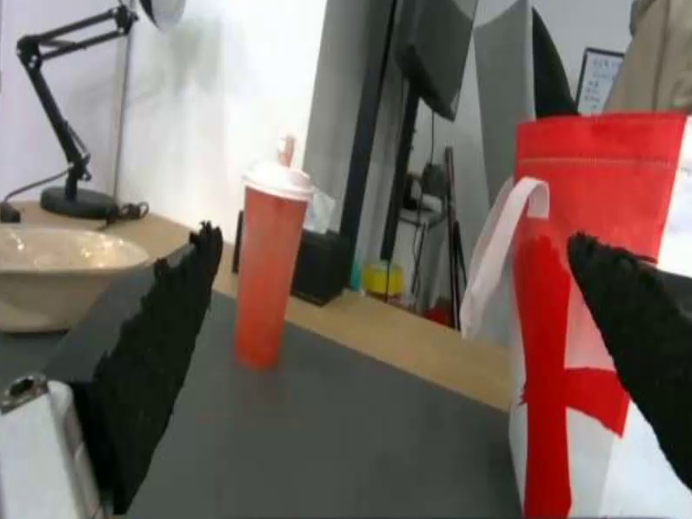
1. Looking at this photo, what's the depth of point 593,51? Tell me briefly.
The distance from the camera to point 593,51 is 220.1cm.
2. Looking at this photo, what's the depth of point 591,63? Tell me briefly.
The distance from the camera to point 591,63 is 221.6cm.
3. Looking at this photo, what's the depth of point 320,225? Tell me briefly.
The distance from the camera to point 320,225 is 82.6cm.
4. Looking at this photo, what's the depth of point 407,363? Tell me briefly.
The distance from the camera to point 407,363 is 67.5cm.
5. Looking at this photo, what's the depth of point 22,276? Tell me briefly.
The distance from the camera to point 22,276 is 43.9cm.
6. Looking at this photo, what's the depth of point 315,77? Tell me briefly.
The distance from the camera to point 315,77 is 92.9cm.
